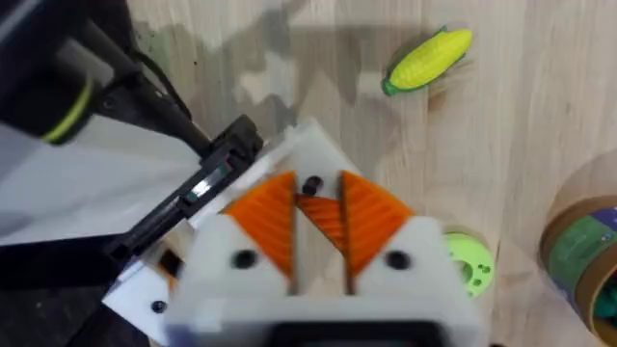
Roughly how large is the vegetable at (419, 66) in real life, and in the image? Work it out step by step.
Real size ≈ 9.4 cm
Edge pixels: (384, 91), (470, 31)
Apparent size = √((470 − 384)² + (91 − 31)²) = 105 px
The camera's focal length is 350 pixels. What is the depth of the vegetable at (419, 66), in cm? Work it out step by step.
Depth = focal length × real size / apparent size = 350 × 9.4 / 105 = 31.3 cm
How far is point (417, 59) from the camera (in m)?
0.325
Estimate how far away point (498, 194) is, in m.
0.399
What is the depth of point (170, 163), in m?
0.162
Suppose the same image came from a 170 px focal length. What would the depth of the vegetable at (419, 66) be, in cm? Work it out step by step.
Depth = focal length × real size / apparent size = 170 × 9.4 / 105 = 15.2 cm
